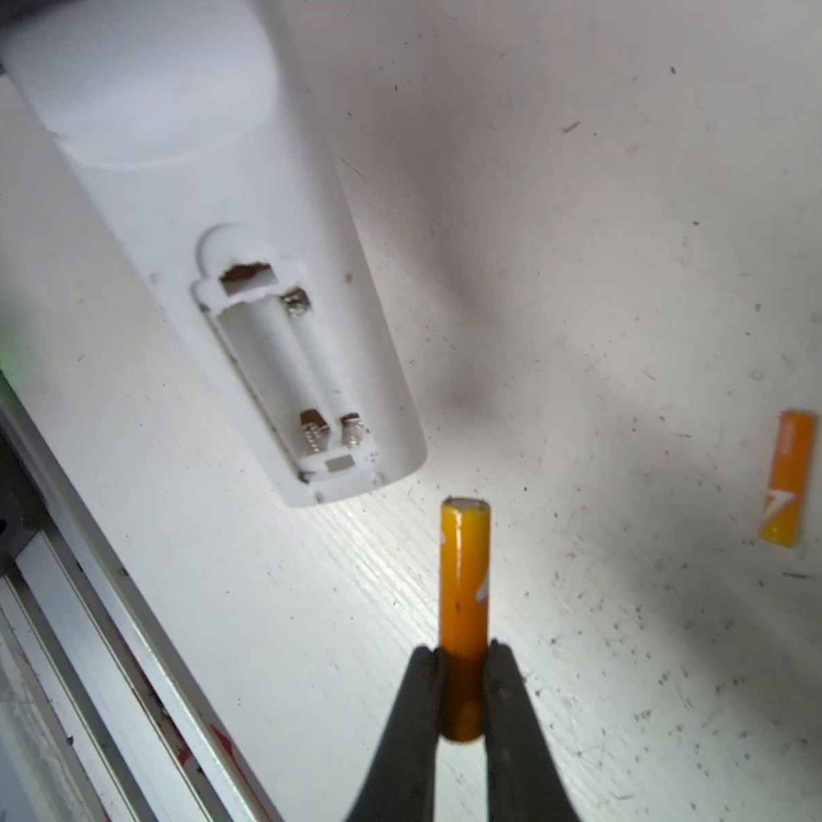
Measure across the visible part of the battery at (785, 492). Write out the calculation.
Physical size ≈ 4.5 cm
Opposite edges: (776, 544), (800, 411)
Size in the image = √((800 − 776)² + (544 − 411)²) = 135 px
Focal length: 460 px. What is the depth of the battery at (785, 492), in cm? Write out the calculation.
Distance from the camera = focal length × physical size ÷ size in the image = 460 × 4.5 ÷ 135 = 15.3 cm
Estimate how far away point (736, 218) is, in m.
0.182
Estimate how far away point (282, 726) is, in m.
0.194
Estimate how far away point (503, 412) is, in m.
0.192
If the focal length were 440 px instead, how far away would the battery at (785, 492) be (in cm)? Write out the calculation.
Distance from the camera = focal length × physical size ÷ size in the image = 440 × 4.5 ÷ 135 = 14.7 cm
